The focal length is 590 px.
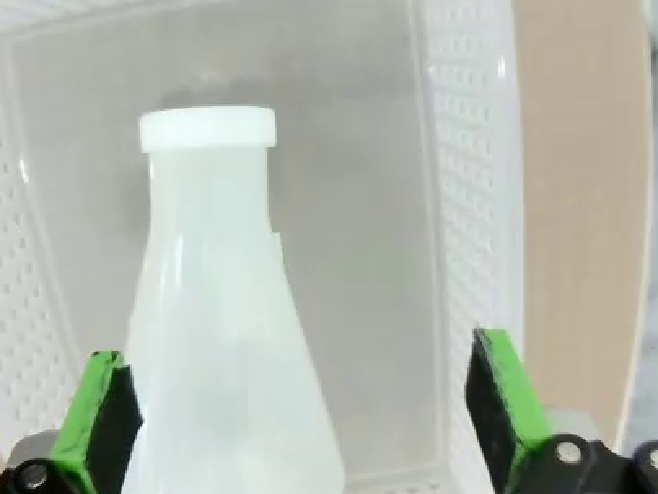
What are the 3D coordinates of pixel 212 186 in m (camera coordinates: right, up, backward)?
(-0.040, 0.021, -0.200)

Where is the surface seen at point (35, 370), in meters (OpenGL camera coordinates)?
(-0.133, -0.058, -0.243)

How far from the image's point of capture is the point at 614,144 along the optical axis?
27.2 cm

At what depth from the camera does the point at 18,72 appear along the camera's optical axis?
231 mm

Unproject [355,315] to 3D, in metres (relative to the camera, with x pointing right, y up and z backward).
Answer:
(0.013, -0.033, -0.286)

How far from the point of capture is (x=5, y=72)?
22.9 cm

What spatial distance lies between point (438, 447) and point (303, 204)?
0.527 feet

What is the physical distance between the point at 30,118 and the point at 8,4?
7.1 centimetres

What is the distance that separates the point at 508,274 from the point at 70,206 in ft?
0.63

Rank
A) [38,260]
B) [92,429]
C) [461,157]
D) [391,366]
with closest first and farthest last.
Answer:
1. [92,429]
2. [461,157]
3. [38,260]
4. [391,366]

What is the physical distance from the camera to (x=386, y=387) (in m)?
0.30

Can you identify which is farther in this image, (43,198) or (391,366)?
(391,366)

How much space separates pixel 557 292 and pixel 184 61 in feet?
0.71

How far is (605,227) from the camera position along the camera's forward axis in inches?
11.25

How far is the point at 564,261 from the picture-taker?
11.38 inches

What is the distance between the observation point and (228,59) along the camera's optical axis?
0.24 meters

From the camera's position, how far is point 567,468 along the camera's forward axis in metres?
0.09

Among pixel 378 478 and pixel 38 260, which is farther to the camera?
pixel 378 478

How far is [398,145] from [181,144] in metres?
0.10

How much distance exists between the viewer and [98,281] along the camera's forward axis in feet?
0.87

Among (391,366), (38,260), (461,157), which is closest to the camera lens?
(461,157)

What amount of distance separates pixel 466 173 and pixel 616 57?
4.38 inches

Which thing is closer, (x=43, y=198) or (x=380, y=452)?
(x=43, y=198)
